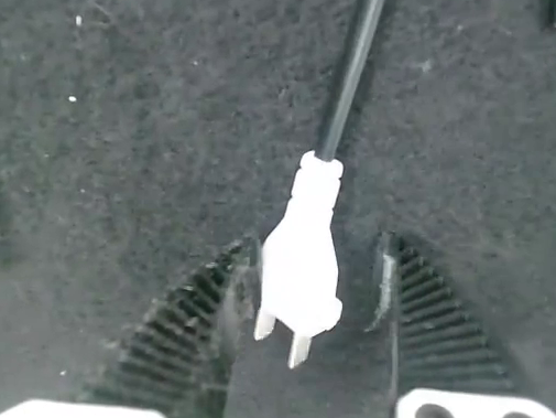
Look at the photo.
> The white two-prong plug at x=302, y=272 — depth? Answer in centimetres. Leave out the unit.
11.4
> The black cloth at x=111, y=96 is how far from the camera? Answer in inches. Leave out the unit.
4.2
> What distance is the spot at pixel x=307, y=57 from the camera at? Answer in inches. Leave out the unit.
4.0
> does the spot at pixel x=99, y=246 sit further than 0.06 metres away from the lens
yes
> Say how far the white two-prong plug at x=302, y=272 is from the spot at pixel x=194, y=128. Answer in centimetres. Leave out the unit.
4.0
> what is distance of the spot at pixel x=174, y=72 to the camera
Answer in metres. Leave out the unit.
0.104
